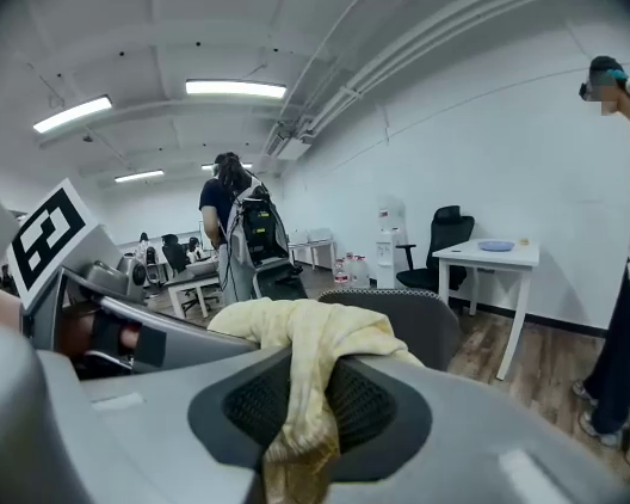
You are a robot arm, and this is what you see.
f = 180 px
Report the depth value at the chair at (408, 313). [metres] Answer in JSON.
=> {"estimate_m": 0.35}
How far into the scene is pixel (474, 200), counting from the camera? [metres] Answer in JSON.
=> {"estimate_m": 1.34}
How far into the scene is pixel (267, 106), counting from the camera? [metres] Answer in JSON.
=> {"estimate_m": 2.72}
Verify: pixel (158, 222) has smaller depth from the camera than pixel (344, 116). Answer in JSON.
=> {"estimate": false}
How far away does pixel (264, 120) sit from the point where this was shot? [metres] Answer in JSON.
=> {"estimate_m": 3.10}
How far apart, point to point, are pixel (372, 155) and the chair at (408, 313)? [metres] Answer in JSON.
=> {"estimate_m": 2.60}
Report the depth value at pixel (253, 116). [metres] Answer in JSON.
=> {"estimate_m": 2.71}
In three-dimensional space, how far apart are pixel (253, 116) and pixel (344, 116)? [metres] Answer in JSON.
=> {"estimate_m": 1.59}
